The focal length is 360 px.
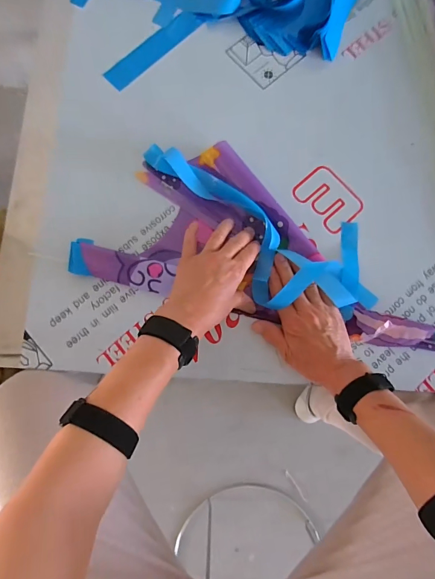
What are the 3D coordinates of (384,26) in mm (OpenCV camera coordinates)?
(266, -420, 576)

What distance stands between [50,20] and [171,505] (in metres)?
0.981

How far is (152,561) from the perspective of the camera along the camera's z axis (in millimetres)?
398

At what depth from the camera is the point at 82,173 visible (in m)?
0.537

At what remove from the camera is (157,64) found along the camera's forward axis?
56.8 cm

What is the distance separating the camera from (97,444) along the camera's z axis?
0.300 meters

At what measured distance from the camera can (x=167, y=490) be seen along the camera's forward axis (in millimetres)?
857

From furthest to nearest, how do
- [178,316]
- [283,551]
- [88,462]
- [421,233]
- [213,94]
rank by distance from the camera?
1. [283,551]
2. [213,94]
3. [421,233]
4. [178,316]
5. [88,462]

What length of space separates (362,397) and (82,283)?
38.3 centimetres

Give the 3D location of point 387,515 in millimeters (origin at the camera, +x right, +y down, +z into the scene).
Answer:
(201, 269, 412)

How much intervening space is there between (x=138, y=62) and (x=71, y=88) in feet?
0.360

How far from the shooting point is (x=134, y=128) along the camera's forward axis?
0.557 metres

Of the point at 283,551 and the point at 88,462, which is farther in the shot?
the point at 283,551

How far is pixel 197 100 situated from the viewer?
1.858 ft

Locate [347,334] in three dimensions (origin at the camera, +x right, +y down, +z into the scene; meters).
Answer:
(0.170, 0.059, 0.462)

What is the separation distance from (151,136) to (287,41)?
0.860 feet

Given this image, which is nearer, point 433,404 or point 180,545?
point 433,404

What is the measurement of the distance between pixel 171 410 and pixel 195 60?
0.754 m

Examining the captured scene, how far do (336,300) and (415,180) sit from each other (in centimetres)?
23.4

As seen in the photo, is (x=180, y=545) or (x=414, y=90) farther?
(x=180, y=545)

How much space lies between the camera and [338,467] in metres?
0.859

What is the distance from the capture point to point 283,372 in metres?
0.474

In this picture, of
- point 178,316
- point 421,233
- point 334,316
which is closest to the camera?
point 178,316
